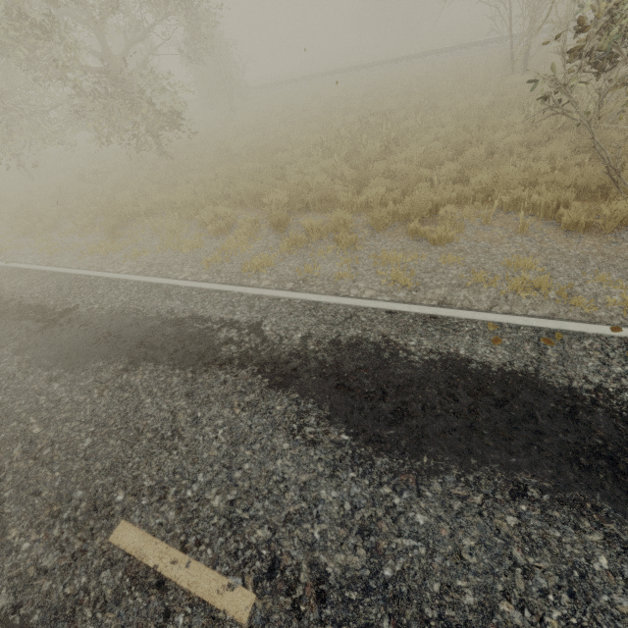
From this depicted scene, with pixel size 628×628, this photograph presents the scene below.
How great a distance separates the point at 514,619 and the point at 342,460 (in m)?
1.52

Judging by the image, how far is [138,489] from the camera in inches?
124

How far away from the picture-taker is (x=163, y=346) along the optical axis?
4766 millimetres

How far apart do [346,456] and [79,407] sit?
3.56 m

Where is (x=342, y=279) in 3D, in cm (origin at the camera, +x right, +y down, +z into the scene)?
(52, -62, 561)

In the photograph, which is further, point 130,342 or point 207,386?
point 130,342

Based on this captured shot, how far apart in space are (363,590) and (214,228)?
297 inches

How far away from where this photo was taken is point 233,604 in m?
2.35

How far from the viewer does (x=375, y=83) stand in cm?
1903

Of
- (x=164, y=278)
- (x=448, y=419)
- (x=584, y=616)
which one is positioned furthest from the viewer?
(x=164, y=278)

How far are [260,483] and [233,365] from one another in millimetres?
1643

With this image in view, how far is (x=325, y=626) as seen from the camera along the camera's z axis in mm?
2174

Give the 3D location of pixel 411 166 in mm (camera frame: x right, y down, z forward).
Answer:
(2461, -3722, 7914)

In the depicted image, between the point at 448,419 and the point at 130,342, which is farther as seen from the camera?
the point at 130,342

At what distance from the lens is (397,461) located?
2.90 metres

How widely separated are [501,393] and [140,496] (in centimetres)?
378

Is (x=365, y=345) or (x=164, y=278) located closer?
(x=365, y=345)

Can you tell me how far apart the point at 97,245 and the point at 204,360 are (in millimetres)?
6743

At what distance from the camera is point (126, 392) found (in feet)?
13.7

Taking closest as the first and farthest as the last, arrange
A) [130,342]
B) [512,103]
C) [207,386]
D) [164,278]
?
[207,386] < [130,342] < [164,278] < [512,103]

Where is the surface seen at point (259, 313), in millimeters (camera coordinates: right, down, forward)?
(-870, -8, 5016)

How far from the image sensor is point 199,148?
46.9 ft

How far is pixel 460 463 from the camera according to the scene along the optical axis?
2799 mm
